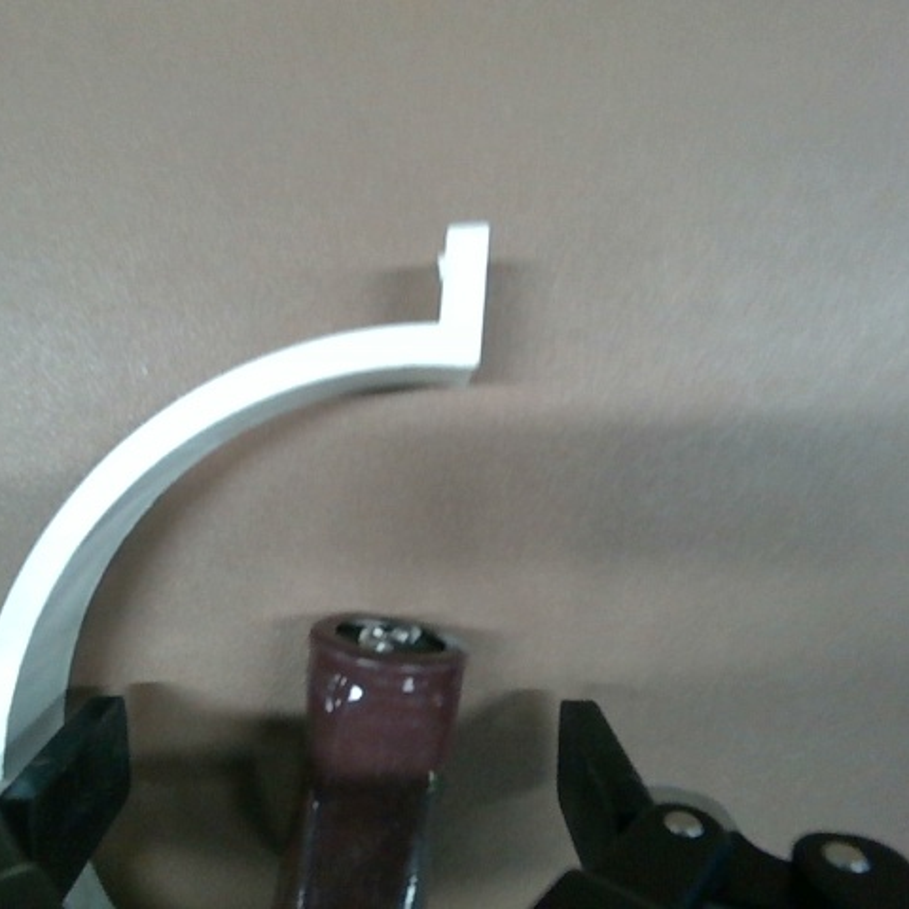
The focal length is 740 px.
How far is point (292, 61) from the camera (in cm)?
14.9
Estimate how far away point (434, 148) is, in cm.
14.9
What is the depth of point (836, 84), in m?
0.148
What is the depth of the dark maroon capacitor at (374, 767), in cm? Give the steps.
Actual size ~ 2.3 cm
Edges: (309, 759), (434, 775)
Size in the image = sqrt((434 - 309)**2 + (775 - 759)**2) = 126 px
Depth = focal length * actual size / size in the image = 740 * 2.3 / 126 = 13.5 cm
